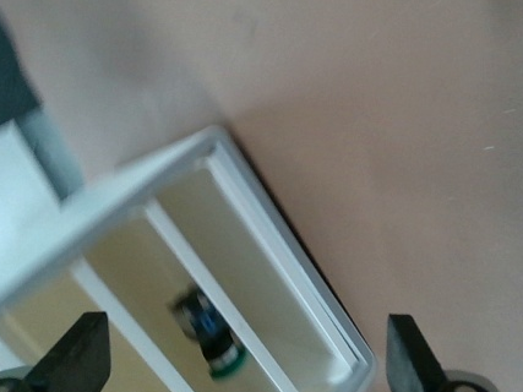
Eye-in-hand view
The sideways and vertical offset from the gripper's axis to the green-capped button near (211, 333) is 5 cm left and 11 cm down.
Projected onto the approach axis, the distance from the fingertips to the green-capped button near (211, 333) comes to 23 cm.
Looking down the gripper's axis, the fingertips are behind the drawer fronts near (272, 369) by 23 cm.
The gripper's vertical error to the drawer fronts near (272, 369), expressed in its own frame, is 14 cm down.
